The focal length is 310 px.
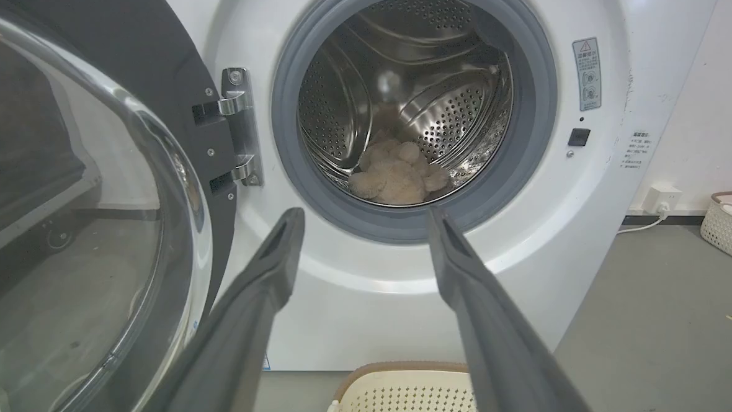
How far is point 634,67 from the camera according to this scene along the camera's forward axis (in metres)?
0.304

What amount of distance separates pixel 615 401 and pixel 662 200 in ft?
2.600

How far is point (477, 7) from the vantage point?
32.0 centimetres

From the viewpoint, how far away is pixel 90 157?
0.674ft

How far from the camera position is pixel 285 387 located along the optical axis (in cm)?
56.6

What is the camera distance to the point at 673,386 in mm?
561

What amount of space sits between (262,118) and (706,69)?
124.6cm

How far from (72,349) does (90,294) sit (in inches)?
1.76

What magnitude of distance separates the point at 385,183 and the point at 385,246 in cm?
20.9

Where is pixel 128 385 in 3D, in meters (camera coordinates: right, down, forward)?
(-0.189, 0.143, 0.240)

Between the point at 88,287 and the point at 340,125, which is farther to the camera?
the point at 340,125

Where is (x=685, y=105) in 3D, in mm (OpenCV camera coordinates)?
(980, -308, 850)

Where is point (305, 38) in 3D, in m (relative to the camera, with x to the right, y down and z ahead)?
(-0.064, -0.175, 0.310)

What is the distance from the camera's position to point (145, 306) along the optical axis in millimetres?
269

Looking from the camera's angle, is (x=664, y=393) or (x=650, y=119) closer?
(x=650, y=119)

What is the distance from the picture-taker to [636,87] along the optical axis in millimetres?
314

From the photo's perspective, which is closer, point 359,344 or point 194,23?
point 194,23

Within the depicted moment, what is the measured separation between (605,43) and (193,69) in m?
0.418

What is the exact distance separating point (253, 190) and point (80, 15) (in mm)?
241

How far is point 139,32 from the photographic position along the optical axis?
0.706ft

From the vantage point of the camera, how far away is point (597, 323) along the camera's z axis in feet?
2.286

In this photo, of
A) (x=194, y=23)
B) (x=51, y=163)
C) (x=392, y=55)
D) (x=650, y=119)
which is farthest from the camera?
(x=392, y=55)

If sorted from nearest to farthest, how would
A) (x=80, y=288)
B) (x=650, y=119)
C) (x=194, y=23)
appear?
(x=80, y=288), (x=194, y=23), (x=650, y=119)
